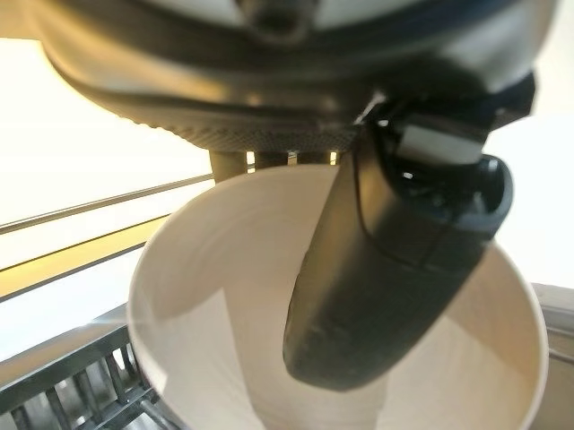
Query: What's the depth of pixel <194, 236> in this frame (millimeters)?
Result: That's 105 mm.
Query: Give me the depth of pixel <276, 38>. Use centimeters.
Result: Pixel <276, 38> sits about 4.7 cm away.
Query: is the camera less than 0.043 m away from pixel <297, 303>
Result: No.
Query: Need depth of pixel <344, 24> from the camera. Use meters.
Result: Maybe 0.045 m.
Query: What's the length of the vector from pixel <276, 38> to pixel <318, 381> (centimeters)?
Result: Around 10.2 cm, point to point.
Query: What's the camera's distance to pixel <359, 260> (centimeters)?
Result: 6.4 cm.
